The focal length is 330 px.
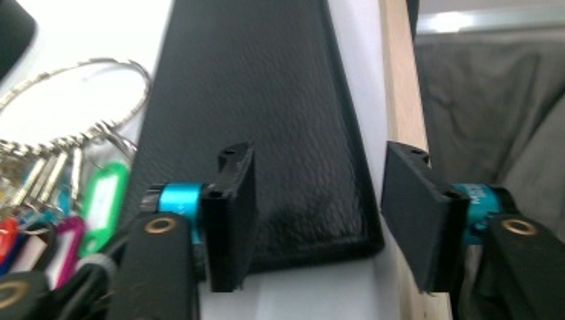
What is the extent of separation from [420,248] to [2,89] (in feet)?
0.99

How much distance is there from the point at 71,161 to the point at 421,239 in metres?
0.17

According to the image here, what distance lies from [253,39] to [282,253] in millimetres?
117

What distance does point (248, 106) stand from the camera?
15.3 centimetres

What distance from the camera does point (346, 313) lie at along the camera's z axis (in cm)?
10.4

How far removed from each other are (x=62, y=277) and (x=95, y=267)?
9.3 cm

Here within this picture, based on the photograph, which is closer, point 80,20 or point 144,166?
point 144,166

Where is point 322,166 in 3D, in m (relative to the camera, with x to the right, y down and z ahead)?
(0.015, 0.002, 0.127)

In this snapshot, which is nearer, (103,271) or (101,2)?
(103,271)

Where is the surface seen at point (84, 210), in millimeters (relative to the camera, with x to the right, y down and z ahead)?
(-93, 24, 158)

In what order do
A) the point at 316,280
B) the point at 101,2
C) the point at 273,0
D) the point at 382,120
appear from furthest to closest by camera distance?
the point at 101,2 → the point at 273,0 → the point at 382,120 → the point at 316,280

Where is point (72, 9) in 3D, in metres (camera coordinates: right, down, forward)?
(-0.183, -0.131, 0.295)

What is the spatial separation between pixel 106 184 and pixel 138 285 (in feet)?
0.41

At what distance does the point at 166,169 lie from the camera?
14.1cm

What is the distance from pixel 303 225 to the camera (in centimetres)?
11.6

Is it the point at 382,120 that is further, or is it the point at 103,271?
the point at 382,120

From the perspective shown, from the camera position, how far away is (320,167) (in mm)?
127

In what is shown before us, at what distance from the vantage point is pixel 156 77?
0.596 feet

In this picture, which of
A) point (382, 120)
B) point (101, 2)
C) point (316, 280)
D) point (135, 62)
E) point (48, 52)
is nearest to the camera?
point (316, 280)

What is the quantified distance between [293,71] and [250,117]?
31 mm

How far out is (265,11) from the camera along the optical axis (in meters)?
0.19

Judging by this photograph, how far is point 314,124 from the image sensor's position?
13.8cm

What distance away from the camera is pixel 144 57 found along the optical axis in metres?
0.22
